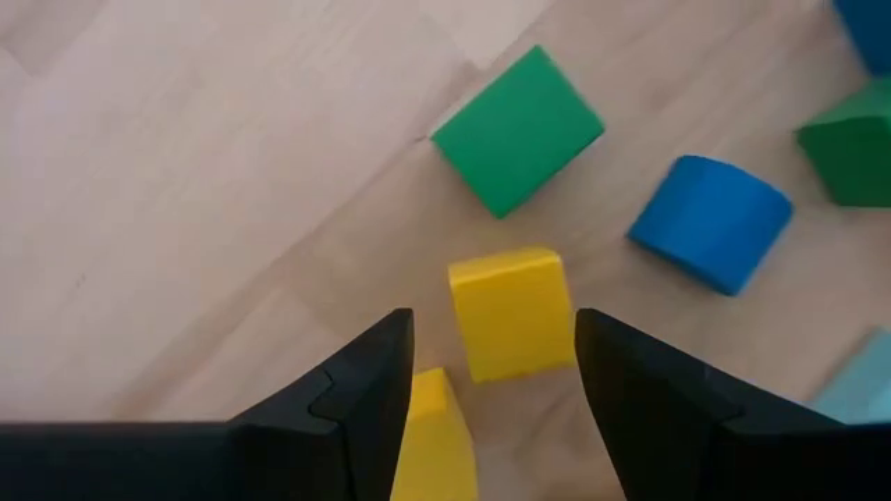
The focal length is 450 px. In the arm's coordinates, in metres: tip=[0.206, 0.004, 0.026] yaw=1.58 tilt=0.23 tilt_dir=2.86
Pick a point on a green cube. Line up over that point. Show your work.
Green cube: pixel (526, 125)
Going straight down, the gripper lands at: (487, 326)
Error right in the image ~ 0.011 m
Error up in the image ~ 0.052 m
Image right, in the arm's axes = (cos(yaw), sin(yaw)) = (cos(1.58), sin(1.58)) = (-0.009, 1.000)
Image up, in the arm's axes = (-sin(yaw), cos(yaw)) = (-1.000, -0.009)
Move = error right * image right + error up * image up = 0.011 * (-0.009, 1.000) + 0.052 * (-1.000, -0.009) = (-0.052, 0.011) m
Target = tip + move = (0.206, 0.004) + (-0.052, 0.011) = (0.154, 0.015) m
Distance to move = sqrt((-0.052)**2 + 0.011**2) = 0.053 m
Already lined up (within 0.02 m)? 0.053 >= 0.02, so no
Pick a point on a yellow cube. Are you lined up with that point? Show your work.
Yellow cube: pixel (508, 285)
Going straight down, the gripper lands at: (487, 326)
Error right in the image ~ 0.005 m
Error up in the image ~ 0.011 m
Image right, in the arm's axes = (cos(yaw), sin(yaw)) = (cos(1.58), sin(1.58)) = (-0.009, 1.000)
Image up, in the arm's axes = (-sin(yaw), cos(yaw)) = (-1.000, -0.009)
Move = error right * image right + error up * image up = 0.005 * (-0.009, 1.000) + 0.011 * (-1.000, -0.009) = (-0.011, 0.005) m
Target = tip + move = (0.206, 0.004) + (-0.011, 0.005) = (0.195, 0.009) m
Distance to move = sqrt((-0.011)**2 + 0.005**2) = 0.012 m
Lined up (within 0.02 m)? 0.012 < 0.02, so yes
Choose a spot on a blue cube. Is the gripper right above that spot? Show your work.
Blue cube: pixel (716, 216)
Going straight down, the gripper lands at: (487, 326)
Error right in the image ~ 0.064 m
Error up in the image ~ 0.028 m
Image right, in the arm's axes = (cos(yaw), sin(yaw)) = (cos(1.58), sin(1.58)) = (-0.009, 1.000)
Image up, in the arm's axes = (-sin(yaw), cos(yaw)) = (-1.000, -0.009)
Move = error right * image right + error up * image up = 0.064 * (-0.009, 1.000) + 0.028 * (-1.000, -0.009) = (-0.029, 0.064) m
Target = tip + move = (0.206, 0.004) + (-0.029, 0.064) = (0.177, 0.068) m
Distance to move = sqrt((-0.029)**2 + 0.064**2) = 0.070 m
Lined up (within 0.02 m)? 0.070 >= 0.02, so no
